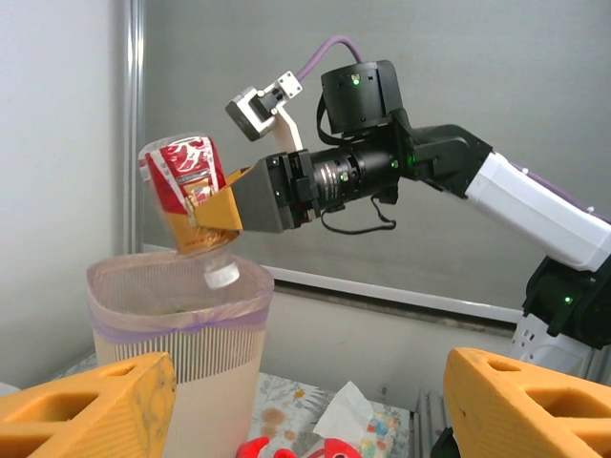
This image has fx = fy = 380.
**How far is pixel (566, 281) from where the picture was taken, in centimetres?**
Approximately 41.5 centimetres.

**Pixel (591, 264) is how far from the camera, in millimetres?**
Pixel (591, 264) sits about 382 millimetres away.

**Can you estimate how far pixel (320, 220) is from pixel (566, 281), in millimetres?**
Just about 522 millimetres.

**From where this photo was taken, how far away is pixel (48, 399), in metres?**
I'd say 0.071 metres.

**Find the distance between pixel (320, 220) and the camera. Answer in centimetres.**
It's 86.6 centimetres away.

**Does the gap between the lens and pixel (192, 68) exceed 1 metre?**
no

